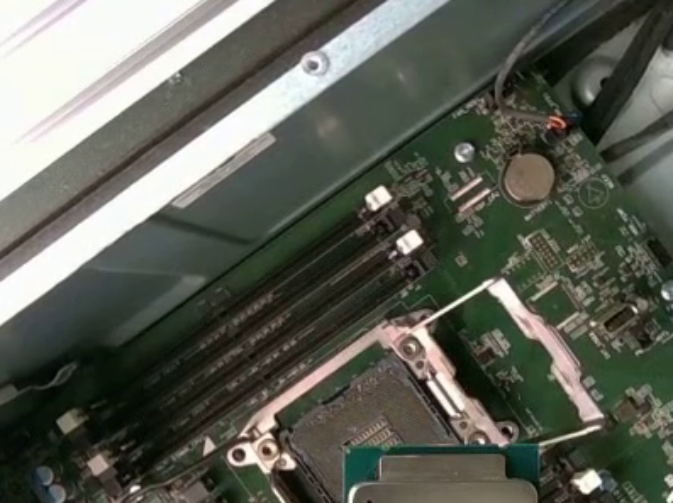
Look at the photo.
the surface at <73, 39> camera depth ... 31.5 cm
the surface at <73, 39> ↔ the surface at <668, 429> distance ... 30.6 cm
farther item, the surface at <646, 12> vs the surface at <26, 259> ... the surface at <646, 12>
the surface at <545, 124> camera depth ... 26.6 cm
